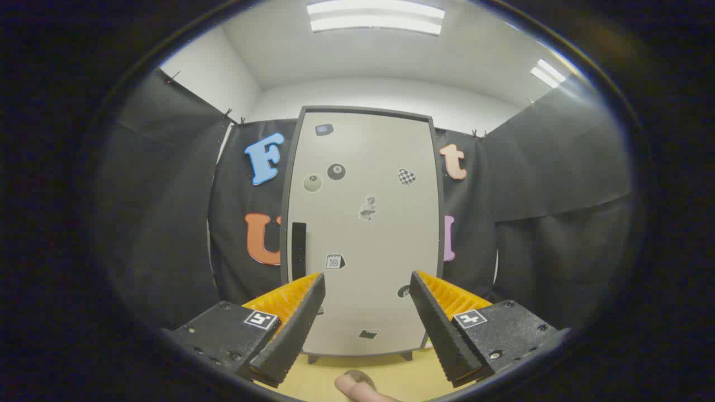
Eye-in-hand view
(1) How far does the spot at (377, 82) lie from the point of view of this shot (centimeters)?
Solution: Roughly 169.4 cm.
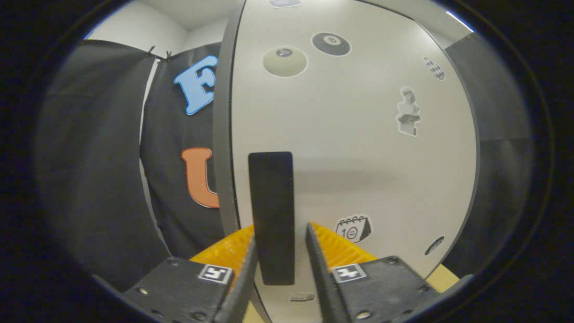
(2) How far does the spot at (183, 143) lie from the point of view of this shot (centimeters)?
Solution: Roughly 70.0 cm.
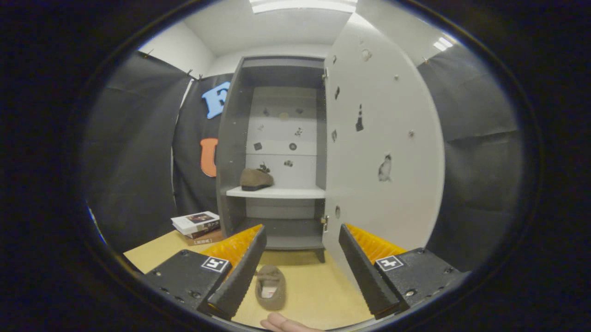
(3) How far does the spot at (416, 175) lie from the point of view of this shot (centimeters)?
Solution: Roughly 13.7 cm.
